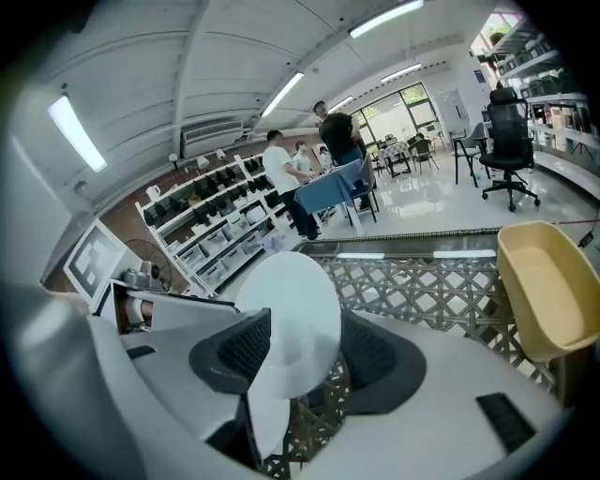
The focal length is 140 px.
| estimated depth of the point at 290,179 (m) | 1.7 |
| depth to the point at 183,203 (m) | 1.9 |
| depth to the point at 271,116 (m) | 3.0 |
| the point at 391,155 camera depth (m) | 2.6 |
